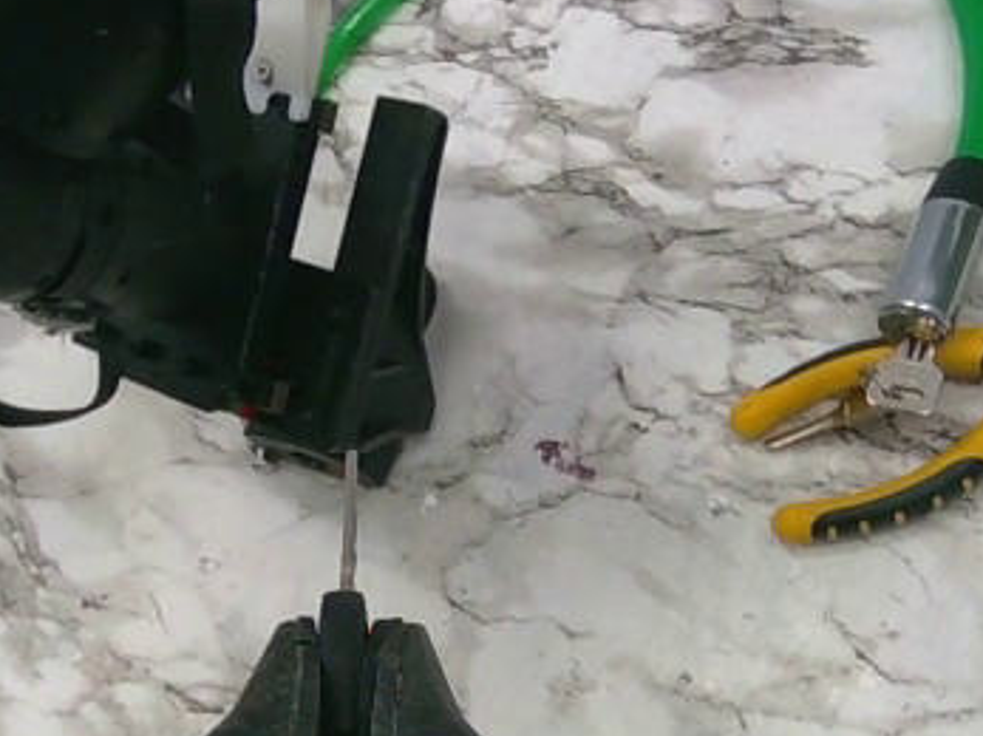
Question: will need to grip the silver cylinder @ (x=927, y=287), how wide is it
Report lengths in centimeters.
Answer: Looks like 1.9 centimeters.

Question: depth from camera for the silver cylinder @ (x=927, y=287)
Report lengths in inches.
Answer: Close to 12.1 inches.

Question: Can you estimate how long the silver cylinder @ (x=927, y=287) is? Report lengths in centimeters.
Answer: 4.3 centimeters or so.

